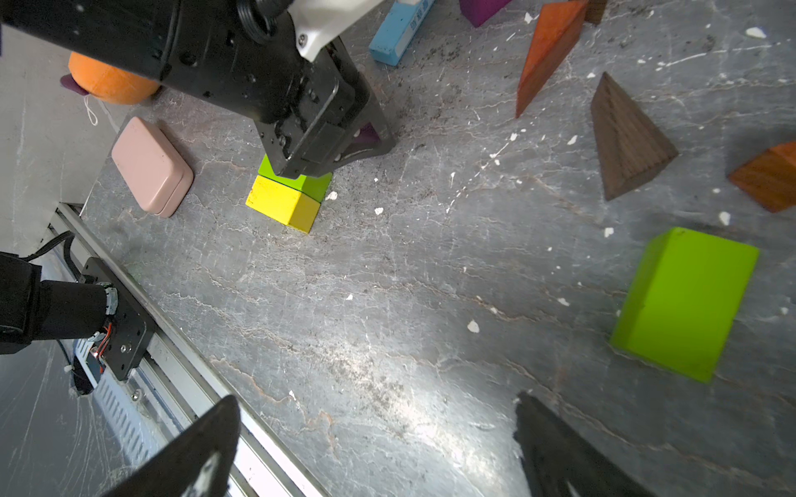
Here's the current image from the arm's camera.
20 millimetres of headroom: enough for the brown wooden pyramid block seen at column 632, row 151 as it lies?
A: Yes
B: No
B
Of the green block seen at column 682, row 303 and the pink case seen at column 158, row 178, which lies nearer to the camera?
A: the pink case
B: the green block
B
